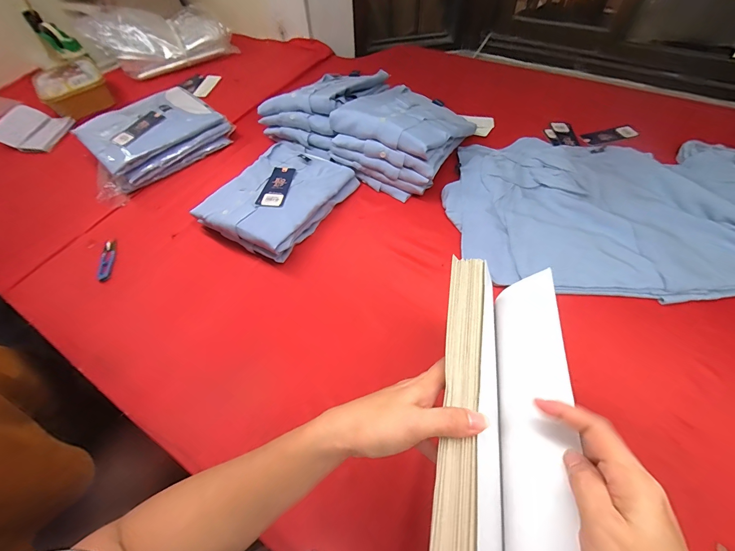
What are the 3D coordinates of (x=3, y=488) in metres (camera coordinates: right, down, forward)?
(-0.548, 0.320, 0.483)

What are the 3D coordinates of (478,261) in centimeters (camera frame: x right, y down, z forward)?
(11.2, -1.4, 32.6)

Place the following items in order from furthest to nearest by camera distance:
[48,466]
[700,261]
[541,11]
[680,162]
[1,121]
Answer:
[541,11] > [1,121] > [680,162] > [48,466] > [700,261]

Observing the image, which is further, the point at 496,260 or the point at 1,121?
the point at 1,121

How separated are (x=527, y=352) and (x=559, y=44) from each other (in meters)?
1.30

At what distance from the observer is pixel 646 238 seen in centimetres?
54.2

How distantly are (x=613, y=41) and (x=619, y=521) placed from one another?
139.5 cm

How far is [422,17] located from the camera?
1.54 m

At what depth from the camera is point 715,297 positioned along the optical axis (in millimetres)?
485

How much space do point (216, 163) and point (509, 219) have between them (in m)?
0.66

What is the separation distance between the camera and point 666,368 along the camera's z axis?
45.2 cm

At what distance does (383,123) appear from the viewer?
0.56 m

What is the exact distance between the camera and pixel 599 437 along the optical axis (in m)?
0.21

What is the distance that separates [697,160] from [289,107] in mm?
826

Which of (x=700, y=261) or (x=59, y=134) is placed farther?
(x=59, y=134)

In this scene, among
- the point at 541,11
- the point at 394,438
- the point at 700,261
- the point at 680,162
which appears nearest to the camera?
the point at 394,438

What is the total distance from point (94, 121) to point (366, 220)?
682 mm

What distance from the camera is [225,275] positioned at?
0.57m

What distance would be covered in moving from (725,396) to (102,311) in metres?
0.95

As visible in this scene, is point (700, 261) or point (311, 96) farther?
point (311, 96)

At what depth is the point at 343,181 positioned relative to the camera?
649mm

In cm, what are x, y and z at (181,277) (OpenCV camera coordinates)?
(-33.4, 0.4, 57.9)

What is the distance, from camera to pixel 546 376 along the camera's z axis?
0.28 meters
